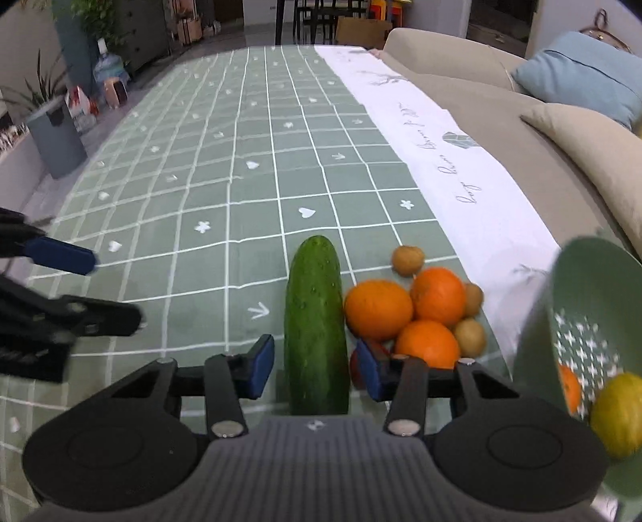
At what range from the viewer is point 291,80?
0.519m

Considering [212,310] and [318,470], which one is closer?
[318,470]

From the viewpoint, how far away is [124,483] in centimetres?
3.4

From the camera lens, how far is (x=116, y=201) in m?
0.298

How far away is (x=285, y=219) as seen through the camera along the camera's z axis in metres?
0.271

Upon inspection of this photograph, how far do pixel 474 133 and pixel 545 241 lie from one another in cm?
23.5

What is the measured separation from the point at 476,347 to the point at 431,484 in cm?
16.5

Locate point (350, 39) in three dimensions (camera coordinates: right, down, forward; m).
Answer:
(0.271, -1.885, 1.911)

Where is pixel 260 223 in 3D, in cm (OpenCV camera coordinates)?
(-5.2, -4.3, 26.8)

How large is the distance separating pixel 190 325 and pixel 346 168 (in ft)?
0.753

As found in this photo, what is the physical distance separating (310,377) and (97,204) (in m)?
0.343

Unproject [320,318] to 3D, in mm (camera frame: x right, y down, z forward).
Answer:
(2, 28, 172)

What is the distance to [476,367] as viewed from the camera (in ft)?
0.269

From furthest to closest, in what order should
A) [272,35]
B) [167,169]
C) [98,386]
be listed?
[272,35]
[167,169]
[98,386]

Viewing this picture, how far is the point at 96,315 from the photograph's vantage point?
11.1 centimetres

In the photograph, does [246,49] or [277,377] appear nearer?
[277,377]

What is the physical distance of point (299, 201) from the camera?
11.29 inches

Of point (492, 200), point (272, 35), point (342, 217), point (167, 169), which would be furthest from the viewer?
point (272, 35)

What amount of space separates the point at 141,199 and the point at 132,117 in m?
0.330

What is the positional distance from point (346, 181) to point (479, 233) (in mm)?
147

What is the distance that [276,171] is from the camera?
0.318m

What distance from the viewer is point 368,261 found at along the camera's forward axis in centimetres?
24.4

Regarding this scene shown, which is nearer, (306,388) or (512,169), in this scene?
(306,388)
